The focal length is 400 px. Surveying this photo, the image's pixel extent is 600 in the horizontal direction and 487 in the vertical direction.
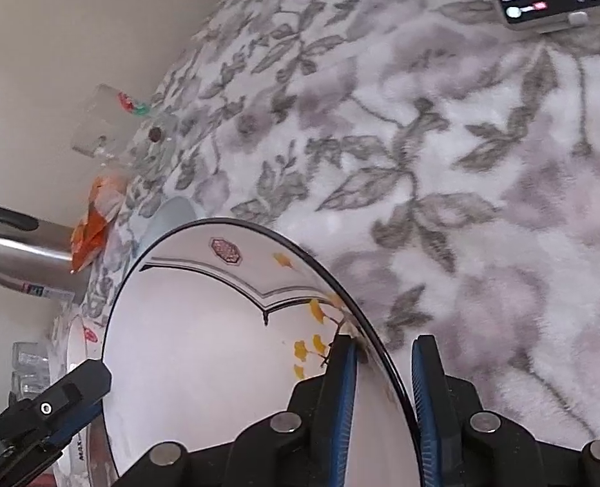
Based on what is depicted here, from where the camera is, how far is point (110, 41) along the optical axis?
1.633 feet

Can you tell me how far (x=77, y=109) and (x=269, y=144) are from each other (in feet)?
1.479

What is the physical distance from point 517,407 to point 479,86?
16.2cm

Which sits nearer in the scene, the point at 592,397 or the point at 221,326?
the point at 592,397

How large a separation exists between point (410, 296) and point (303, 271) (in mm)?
79

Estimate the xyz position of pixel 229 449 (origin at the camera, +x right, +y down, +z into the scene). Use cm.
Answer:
(-1.7, 4.5, 7.8)

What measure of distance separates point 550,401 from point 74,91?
0.685 metres

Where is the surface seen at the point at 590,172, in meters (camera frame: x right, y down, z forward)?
(0.124, -0.032, 0.136)

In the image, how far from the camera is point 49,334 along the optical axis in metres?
0.817

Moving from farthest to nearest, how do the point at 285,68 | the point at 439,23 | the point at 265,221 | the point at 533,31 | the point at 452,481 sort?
the point at 285,68, the point at 265,221, the point at 439,23, the point at 533,31, the point at 452,481

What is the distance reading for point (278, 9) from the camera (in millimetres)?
358

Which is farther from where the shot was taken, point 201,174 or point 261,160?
point 201,174

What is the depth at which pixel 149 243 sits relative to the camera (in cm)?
30.9

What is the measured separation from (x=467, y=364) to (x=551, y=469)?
10.6 cm

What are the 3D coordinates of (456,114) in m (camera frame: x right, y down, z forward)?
(0.081, -0.069, 0.190)

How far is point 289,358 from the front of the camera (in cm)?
15.3

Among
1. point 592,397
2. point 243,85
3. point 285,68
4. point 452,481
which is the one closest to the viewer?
point 452,481

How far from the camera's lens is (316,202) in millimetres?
247

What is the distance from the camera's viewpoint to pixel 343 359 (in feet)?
0.344

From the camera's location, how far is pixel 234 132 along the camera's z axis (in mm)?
336

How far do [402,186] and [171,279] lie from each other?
127mm

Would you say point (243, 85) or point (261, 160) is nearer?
point (261, 160)

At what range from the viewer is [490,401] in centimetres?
14.9
